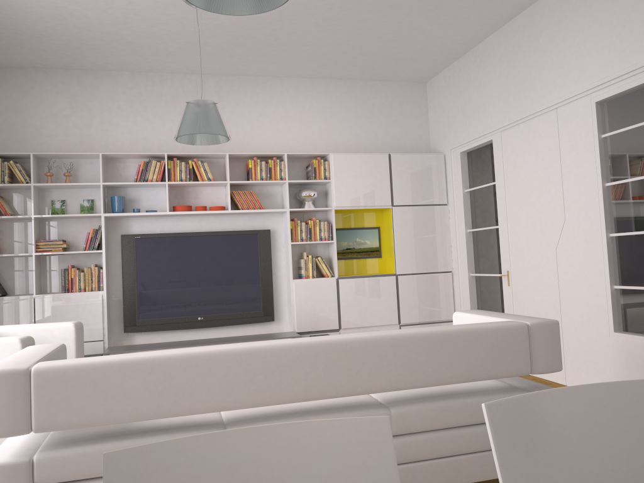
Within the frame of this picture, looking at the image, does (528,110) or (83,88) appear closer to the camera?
(528,110)

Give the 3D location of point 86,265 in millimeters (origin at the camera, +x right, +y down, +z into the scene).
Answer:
(-2567, 384, 6078)

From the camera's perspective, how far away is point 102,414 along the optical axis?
7.33 feet

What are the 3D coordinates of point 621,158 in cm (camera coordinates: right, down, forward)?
(231, -55, 431)

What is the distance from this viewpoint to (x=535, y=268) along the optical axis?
17.4 ft

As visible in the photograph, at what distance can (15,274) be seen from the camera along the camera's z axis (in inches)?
232

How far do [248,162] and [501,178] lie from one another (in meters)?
2.80

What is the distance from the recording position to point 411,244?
6.76m

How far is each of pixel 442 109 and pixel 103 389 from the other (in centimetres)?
574

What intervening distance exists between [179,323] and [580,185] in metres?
4.31

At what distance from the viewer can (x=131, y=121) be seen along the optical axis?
639 centimetres

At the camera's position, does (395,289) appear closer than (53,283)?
No

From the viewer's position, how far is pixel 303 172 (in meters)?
6.78

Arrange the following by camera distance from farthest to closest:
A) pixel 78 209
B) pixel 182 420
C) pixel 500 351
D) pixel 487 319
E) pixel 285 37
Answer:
pixel 78 209, pixel 285 37, pixel 487 319, pixel 500 351, pixel 182 420

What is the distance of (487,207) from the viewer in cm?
689

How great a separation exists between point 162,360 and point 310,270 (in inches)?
165

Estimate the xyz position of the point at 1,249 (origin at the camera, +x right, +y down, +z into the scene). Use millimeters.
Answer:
(-3375, 206, 5873)

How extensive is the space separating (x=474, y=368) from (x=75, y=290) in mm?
4566

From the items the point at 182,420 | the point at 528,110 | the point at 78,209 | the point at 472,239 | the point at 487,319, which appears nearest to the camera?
the point at 182,420

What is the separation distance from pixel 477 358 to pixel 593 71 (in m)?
3.00

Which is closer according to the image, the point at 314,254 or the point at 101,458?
the point at 101,458

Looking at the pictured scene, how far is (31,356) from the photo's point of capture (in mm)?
2464

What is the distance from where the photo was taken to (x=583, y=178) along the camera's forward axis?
4644 millimetres
